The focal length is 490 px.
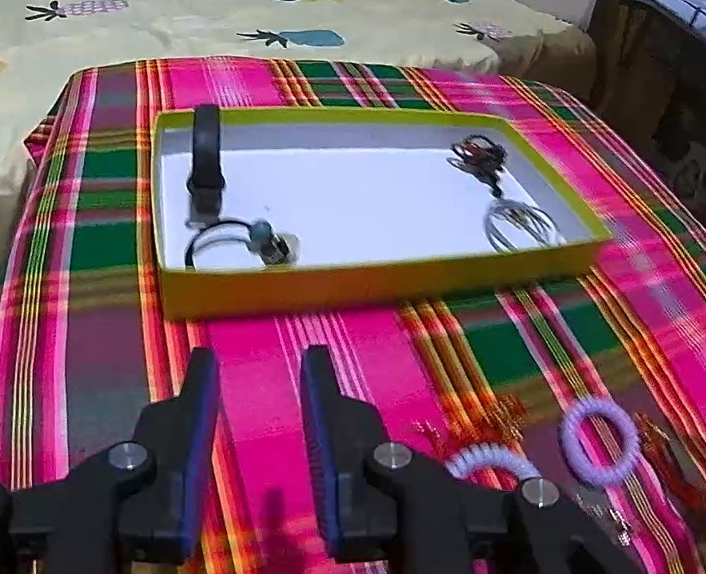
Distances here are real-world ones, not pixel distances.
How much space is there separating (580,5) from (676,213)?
3.580ft

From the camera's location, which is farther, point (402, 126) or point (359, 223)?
point (402, 126)

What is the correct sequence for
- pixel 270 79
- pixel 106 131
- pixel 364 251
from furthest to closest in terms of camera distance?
1. pixel 270 79
2. pixel 106 131
3. pixel 364 251

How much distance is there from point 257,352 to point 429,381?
8.3 cm

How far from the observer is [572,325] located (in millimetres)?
283

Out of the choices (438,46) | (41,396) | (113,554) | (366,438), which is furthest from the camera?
(438,46)

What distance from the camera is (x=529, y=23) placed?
1.097 metres

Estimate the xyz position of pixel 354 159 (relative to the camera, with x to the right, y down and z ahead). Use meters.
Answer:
(0.002, -0.092, 0.349)

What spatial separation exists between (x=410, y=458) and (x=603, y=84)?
118.8cm

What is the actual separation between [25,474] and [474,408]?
0.654 feet

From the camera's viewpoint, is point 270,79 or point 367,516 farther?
point 270,79

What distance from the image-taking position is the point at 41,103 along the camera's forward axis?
44.6 centimetres

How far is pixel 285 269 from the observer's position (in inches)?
8.57

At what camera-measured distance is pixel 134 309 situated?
22.0 centimetres

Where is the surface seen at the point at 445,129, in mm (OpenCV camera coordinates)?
(78, -123, 377)

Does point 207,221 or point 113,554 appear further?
point 207,221

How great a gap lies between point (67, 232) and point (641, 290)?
1.273 feet

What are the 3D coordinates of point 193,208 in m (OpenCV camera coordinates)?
(-0.093, -0.046, 0.277)

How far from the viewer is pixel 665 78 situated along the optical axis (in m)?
1.110

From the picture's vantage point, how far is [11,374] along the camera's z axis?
0.580ft

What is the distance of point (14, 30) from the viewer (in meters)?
0.585

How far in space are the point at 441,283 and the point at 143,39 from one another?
60.9cm

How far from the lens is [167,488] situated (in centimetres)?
7.2
